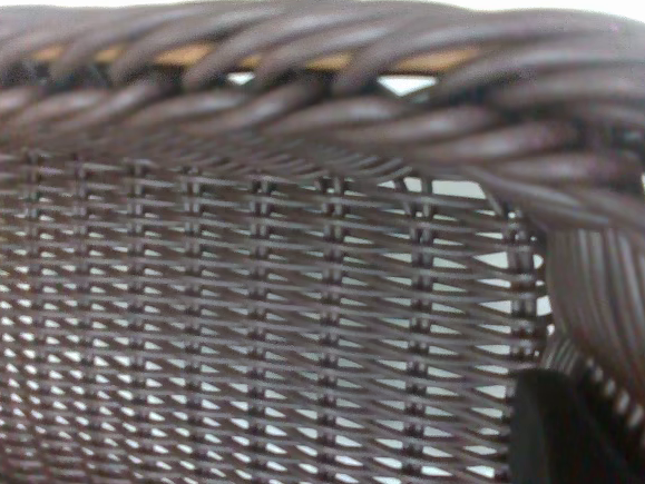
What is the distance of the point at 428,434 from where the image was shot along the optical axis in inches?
7.95

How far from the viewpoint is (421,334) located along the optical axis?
198 mm

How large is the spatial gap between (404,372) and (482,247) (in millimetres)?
44

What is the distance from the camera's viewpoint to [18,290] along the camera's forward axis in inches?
9.41

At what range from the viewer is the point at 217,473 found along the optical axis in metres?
0.232

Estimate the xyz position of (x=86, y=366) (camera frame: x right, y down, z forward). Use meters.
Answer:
(-0.083, 0.044, 0.238)

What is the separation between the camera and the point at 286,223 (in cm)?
20.4

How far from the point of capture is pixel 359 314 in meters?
0.203

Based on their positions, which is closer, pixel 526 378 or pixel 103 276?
pixel 526 378

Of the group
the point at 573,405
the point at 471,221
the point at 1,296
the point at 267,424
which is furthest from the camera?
the point at 1,296

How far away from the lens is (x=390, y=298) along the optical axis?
199 mm

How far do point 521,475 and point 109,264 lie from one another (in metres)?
0.155

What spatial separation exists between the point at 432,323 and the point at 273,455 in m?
0.072

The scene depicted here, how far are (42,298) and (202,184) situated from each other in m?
0.076

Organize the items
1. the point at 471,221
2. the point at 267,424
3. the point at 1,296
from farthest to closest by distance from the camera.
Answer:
the point at 1,296 > the point at 267,424 > the point at 471,221

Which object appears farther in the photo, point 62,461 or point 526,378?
point 62,461

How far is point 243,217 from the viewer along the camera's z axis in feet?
0.682

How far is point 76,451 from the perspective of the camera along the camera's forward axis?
0.809ft

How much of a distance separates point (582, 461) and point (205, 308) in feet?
0.481

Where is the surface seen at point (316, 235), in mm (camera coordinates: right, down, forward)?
(-2, -2, 202)

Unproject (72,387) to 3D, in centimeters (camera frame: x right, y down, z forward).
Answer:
(-8.9, 5.2, 24.1)

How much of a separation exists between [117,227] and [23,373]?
0.071 metres
